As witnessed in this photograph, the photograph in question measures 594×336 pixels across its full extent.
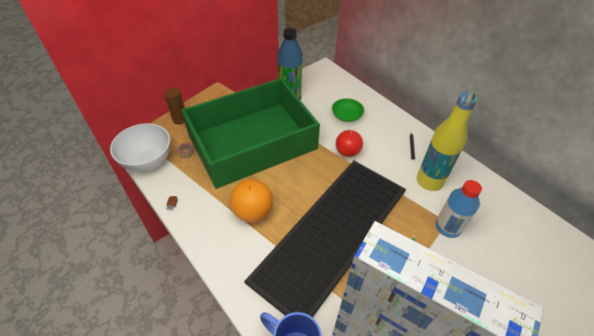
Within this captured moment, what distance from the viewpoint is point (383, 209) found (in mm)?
757

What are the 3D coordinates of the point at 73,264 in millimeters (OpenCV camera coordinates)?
(-864, 373, 1473)

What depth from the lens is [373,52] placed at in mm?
1027

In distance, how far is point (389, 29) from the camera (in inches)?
37.28

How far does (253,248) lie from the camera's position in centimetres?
71.7

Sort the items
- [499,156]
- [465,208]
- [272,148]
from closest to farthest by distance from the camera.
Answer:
1. [465,208]
2. [272,148]
3. [499,156]

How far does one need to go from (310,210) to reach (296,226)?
0.05 meters

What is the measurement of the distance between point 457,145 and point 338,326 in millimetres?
387

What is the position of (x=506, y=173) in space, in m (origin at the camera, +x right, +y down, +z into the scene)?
(0.486, 0.014, 0.883)

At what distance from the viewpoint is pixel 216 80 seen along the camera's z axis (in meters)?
1.23

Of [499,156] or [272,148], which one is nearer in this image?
[272,148]

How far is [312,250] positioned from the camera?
0.70 meters

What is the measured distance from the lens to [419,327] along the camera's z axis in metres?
0.43

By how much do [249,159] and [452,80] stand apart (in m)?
0.50

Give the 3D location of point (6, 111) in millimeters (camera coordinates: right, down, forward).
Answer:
(-1544, -300, 2022)

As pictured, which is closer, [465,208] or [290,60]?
[465,208]

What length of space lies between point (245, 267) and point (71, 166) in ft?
4.83

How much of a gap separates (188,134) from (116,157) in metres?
0.16

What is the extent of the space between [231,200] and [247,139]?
0.22 m

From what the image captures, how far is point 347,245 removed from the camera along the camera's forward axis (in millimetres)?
705

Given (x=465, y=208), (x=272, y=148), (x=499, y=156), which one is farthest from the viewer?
(x=499, y=156)

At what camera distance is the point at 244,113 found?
3.071 ft
